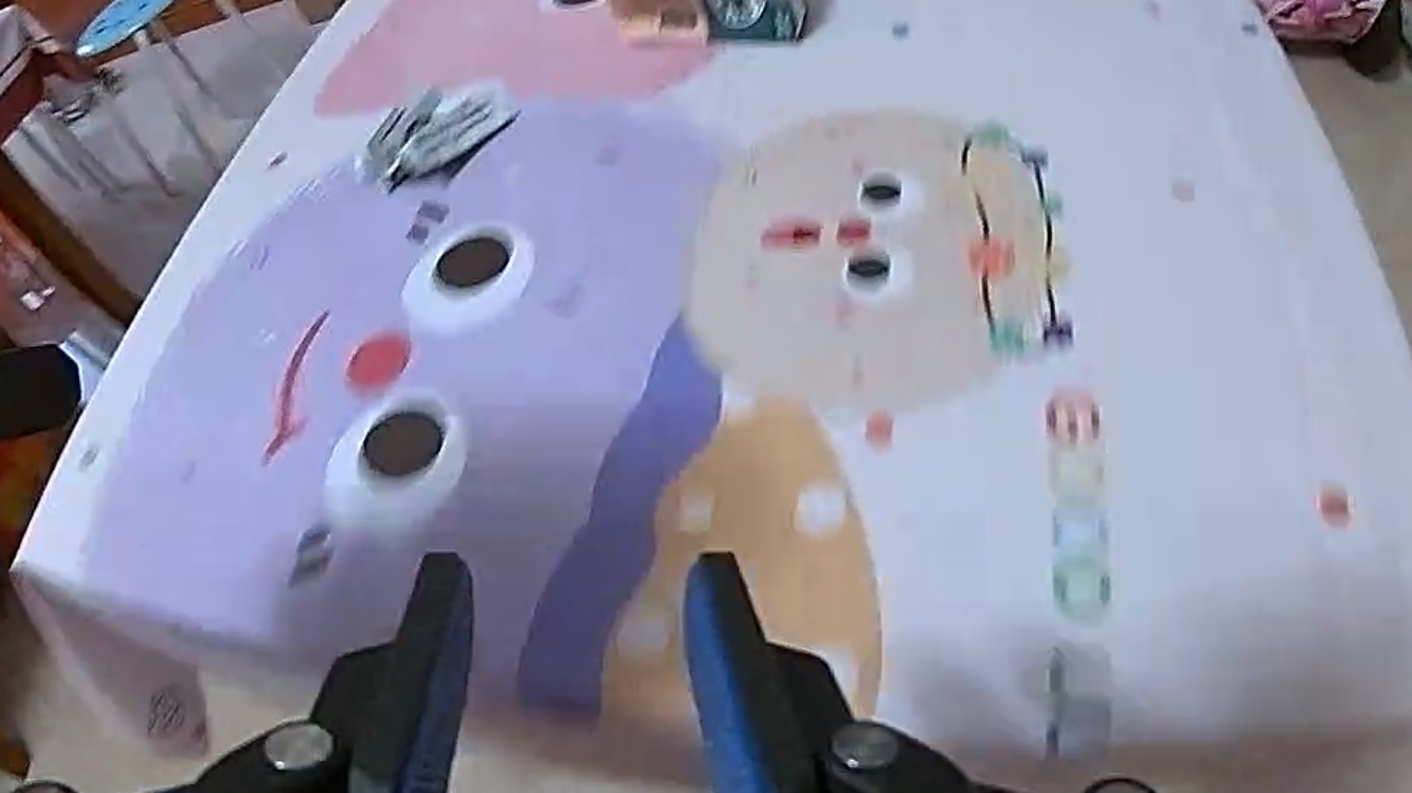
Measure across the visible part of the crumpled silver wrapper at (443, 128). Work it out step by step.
Physical size ≈ 9.2 cm
Edge pixels: (367, 173), (503, 93)
Apparent size = √((503 - 367)² + (173 - 93)²) = 158 px
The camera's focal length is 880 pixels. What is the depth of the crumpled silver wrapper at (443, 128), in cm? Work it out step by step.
Distance = focal length · physical size / apparent size = 880 · 9.2 / 158 = 51.2 cm
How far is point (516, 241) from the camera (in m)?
0.420
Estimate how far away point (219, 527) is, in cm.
37.1
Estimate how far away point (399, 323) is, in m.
0.411
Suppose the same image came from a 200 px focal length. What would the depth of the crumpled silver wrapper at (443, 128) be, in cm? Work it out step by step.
Distance = focal length · physical size / apparent size = 200 · 9.2 / 158 = 11.6 cm
